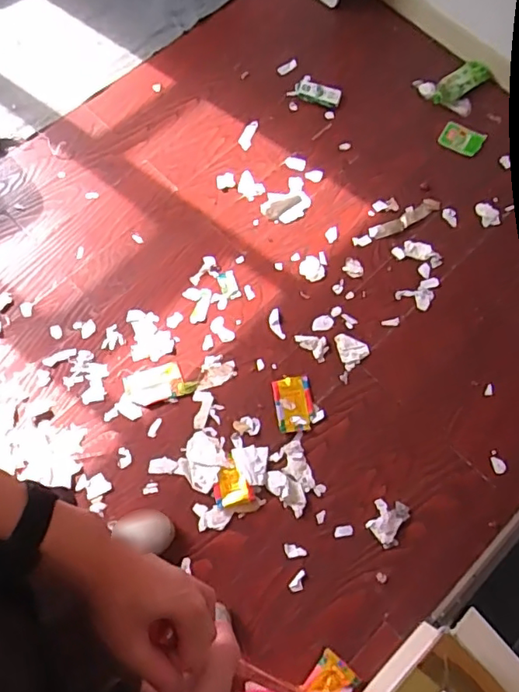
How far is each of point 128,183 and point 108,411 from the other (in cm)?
67.9

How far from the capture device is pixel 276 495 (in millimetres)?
1315

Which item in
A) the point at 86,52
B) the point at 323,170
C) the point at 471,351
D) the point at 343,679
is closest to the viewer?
the point at 343,679

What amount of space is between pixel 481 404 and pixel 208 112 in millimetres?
1149

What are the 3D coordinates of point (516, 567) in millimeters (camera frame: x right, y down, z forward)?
(599, 517, 1274)

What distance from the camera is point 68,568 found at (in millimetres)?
402

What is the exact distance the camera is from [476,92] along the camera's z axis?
162.7 cm

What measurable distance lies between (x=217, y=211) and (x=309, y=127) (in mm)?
384

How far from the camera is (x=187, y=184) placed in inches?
62.70

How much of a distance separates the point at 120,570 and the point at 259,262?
3.851ft

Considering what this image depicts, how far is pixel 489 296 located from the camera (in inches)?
57.42

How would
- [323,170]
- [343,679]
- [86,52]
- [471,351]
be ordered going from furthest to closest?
[86,52]
[323,170]
[471,351]
[343,679]

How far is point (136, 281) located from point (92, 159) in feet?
1.461

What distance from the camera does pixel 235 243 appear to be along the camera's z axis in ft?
5.013

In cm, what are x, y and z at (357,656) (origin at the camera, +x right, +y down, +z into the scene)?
(21.5, 67.9, 119.6)

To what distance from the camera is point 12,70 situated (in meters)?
1.896

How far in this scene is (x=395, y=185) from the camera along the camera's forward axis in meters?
1.557

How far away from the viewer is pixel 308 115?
5.391 ft

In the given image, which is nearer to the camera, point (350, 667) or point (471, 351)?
point (350, 667)

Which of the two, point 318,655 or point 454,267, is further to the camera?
point 454,267

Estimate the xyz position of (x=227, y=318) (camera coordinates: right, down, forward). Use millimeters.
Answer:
(-87, -74, 1469)

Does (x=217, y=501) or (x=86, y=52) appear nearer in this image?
(x=217, y=501)

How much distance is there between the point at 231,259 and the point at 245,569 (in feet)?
2.609
